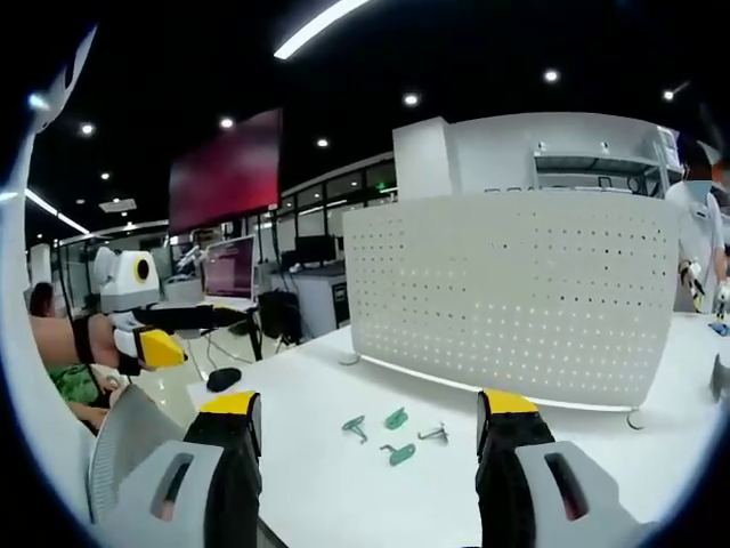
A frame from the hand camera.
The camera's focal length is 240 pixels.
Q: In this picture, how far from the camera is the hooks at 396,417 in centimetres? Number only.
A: 36.2
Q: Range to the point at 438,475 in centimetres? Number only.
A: 23.5
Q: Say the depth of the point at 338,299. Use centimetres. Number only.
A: 250.8
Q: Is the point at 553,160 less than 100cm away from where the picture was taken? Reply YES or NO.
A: NO
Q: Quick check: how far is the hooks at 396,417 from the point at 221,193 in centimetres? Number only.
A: 81.7
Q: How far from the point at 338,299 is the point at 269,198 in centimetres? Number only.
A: 191.7
